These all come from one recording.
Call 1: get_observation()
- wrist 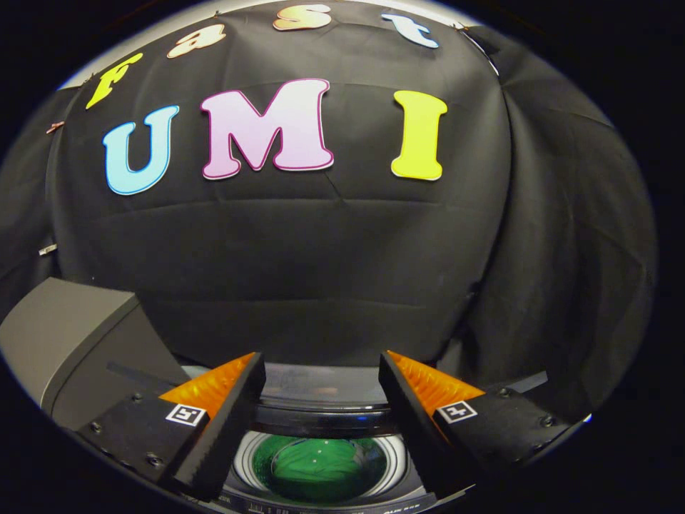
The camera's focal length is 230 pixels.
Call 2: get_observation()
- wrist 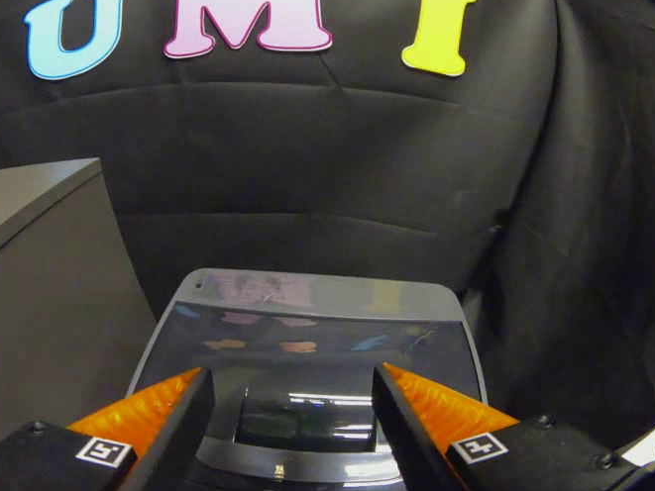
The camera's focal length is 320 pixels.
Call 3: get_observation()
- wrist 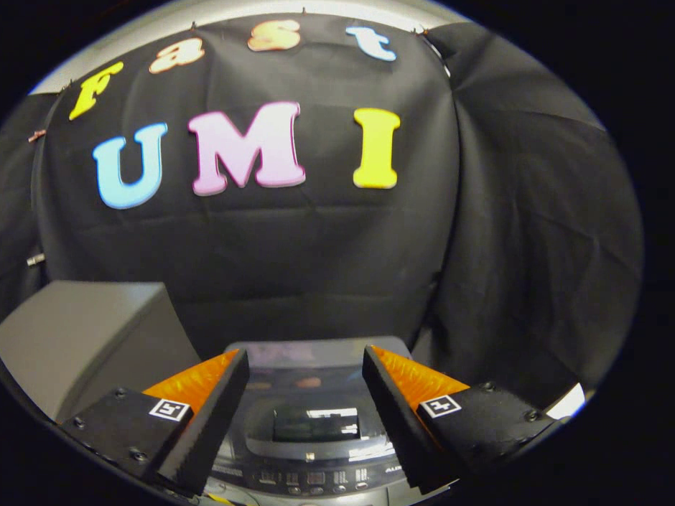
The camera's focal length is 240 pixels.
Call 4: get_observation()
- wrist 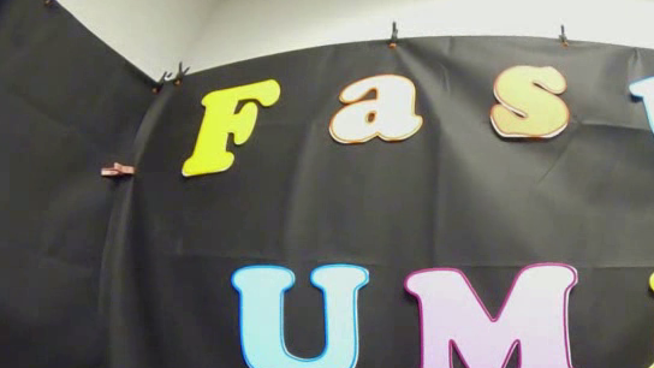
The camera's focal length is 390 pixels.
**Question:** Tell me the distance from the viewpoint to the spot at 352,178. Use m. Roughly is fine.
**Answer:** about 0.90 m

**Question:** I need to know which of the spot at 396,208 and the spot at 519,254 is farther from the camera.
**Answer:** the spot at 396,208

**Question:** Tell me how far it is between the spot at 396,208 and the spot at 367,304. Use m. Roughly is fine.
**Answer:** about 0.24 m

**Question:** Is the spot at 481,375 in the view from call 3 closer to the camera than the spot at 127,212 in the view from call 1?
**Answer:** no

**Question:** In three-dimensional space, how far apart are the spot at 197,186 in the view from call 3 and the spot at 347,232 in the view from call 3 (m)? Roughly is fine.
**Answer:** about 0.50 m

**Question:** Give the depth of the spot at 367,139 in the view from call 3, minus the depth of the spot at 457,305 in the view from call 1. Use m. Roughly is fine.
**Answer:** -0.11 m

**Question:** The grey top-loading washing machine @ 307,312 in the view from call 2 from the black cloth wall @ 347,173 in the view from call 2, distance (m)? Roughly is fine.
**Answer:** about 0.45 m

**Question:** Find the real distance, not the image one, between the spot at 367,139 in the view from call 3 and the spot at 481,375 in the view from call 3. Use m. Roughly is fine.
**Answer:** about 1.06 m

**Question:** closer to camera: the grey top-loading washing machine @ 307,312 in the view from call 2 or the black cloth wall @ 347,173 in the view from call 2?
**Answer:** the grey top-loading washing machine

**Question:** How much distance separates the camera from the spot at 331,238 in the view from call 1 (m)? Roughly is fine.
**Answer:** about 0.62 m

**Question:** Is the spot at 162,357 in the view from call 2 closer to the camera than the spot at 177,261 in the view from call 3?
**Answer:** yes

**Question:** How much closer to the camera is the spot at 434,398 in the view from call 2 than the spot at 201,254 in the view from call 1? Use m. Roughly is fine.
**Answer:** 0.49 m

